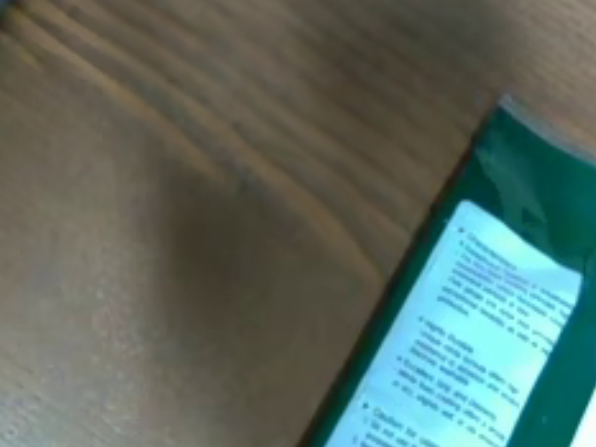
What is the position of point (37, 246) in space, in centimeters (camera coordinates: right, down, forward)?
(-8.5, 0.7, 26.7)

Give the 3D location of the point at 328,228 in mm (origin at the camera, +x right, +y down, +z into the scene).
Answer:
(10, 2, 288)

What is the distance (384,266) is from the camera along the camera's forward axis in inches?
11.37

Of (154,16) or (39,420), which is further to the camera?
(154,16)

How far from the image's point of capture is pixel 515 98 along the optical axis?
1.028ft

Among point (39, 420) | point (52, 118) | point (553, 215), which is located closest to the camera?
point (39, 420)

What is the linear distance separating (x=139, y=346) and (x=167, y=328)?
1.1cm

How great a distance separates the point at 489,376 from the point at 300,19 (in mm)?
142

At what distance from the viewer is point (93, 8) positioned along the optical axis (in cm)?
28.8

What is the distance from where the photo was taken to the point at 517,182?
30.0cm

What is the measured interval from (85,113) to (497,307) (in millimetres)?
154

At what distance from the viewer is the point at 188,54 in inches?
11.45

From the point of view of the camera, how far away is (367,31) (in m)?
0.307

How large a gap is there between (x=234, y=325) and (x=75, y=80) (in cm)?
9.9

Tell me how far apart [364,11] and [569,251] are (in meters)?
0.114

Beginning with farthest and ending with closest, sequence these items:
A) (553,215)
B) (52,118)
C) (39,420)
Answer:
(553,215) > (52,118) > (39,420)

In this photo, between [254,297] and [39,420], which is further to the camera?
[254,297]

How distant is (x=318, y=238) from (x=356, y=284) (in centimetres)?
2.0

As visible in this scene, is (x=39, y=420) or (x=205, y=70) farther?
(x=205, y=70)

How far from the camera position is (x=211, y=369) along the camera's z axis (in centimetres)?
27.0

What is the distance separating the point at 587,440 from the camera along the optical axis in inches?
10.85

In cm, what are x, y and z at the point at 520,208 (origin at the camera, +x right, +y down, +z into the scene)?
(7.8, -0.6, 29.7)

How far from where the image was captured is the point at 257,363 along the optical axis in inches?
10.76
